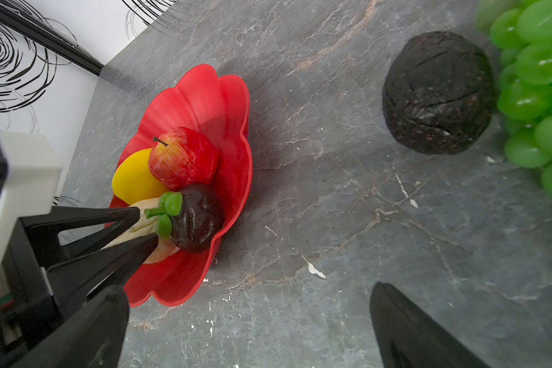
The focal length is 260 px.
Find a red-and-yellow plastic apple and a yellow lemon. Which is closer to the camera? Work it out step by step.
Red-and-yellow plastic apple: pixel (183, 157), depth ≈ 25.7 cm
Yellow lemon: pixel (135, 184), depth ≈ 30.7 cm
Comparison: 25.7 < 30.7
Closer to the camera: red-and-yellow plastic apple
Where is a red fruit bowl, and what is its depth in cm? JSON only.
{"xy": [206, 103], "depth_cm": 32.9}
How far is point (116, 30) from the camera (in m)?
0.746
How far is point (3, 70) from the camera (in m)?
0.677
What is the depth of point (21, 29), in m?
0.714
